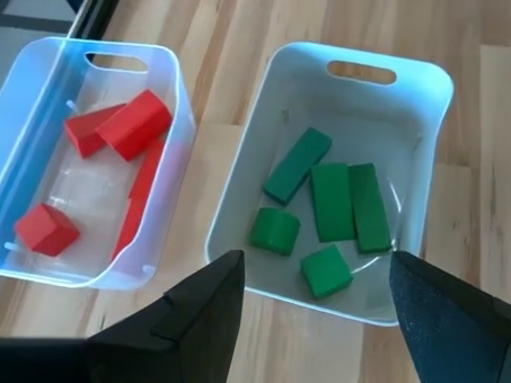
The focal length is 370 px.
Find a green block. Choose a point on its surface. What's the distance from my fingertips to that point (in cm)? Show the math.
Where the fingertips would meet: at (324, 269), depth ≈ 11.0 cm
Green block: at (285, 179), depth ≈ 31.8 cm
Forward = object depth - fingertip depth = 31.8 - 11.0 = 20.8 cm
Right of the fingertips ≈ -1.4 cm
Down from the fingertips ≈ -4.2 cm
Distance = sqrt(forward^2 + right^2 + down^2) = sqrt(20.8^2 + (-1.4)^2 + (-4.2)^2) = 21.3 cm
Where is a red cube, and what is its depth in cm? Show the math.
Position in the image: (47, 232)
Edges: (27, 212), (64, 248)
Span in pixels = sqrt((64 - 27)^2 + (248 - 212)^2) = 52 px
Real span ≈ 4.1 cm
Distance from the camera = focal length * real span / span in pixels = 370 * 4.1 / 52 = 29.2 cm
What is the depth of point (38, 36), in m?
1.573
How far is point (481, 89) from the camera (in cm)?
35.7
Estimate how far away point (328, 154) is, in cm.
33.8
